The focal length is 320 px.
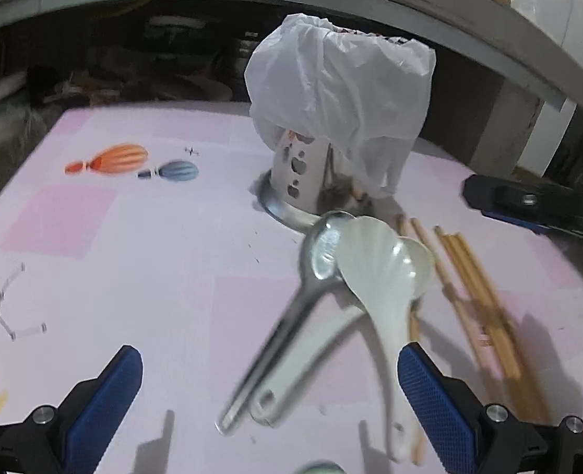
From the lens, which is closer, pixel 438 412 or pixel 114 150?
pixel 438 412

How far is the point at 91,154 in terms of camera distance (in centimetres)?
29.2

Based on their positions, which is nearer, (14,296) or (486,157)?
(14,296)

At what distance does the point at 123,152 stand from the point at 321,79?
0.23 meters

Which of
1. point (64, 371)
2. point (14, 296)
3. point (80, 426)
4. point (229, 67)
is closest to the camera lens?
point (80, 426)

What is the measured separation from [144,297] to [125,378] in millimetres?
103

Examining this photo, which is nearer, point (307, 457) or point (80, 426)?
point (80, 426)

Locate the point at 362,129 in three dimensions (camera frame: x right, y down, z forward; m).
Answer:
(0.046, -0.069, 0.193)

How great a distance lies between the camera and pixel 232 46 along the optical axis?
693 mm

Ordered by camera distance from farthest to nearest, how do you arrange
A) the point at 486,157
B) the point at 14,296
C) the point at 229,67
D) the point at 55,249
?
1. the point at 229,67
2. the point at 486,157
3. the point at 55,249
4. the point at 14,296

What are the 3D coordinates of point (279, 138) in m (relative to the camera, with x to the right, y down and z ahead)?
(-0.009, -0.083, 0.262)

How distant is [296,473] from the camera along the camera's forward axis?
122 millimetres

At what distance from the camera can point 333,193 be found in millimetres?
252

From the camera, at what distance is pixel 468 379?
0.18 metres

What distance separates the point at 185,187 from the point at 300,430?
223 mm

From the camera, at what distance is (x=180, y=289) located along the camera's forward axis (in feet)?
0.64

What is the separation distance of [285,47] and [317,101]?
0.151 ft

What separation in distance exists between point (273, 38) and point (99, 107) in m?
0.30

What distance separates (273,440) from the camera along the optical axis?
13.4 cm

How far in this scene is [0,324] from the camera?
13.3 cm

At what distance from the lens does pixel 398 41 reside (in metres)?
0.17

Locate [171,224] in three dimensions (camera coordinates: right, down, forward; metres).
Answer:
(-0.093, -0.011, 0.238)

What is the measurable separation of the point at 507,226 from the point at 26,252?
1.753 ft
